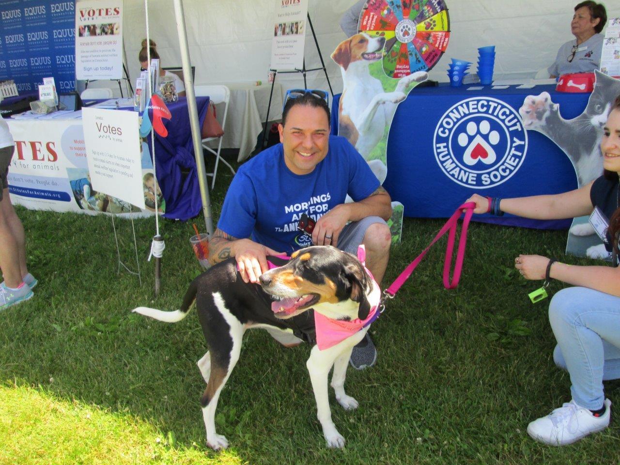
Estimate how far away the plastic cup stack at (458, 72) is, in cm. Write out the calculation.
Edges: (461, 60), (453, 86)
Physical size ≈ 24.3 cm
Apparent size = √((461 − 453)² + (86 − 60)²) = 27 px
Focal length ≈ 470 px
Distance from the camera = focal length × physical size / apparent size = 470 × 24.3 / 27 = 423.0 cm
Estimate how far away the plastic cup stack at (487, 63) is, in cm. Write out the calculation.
Edges: (487, 46), (485, 85)
Physical size ≈ 33.8 cm
Apparent size = √((487 − 485)² + (85 − 46)²) = 39 px
Distance from the camera = focal length × physical size / apparent size = 470 × 33.8 / 39 = 407.3 cm
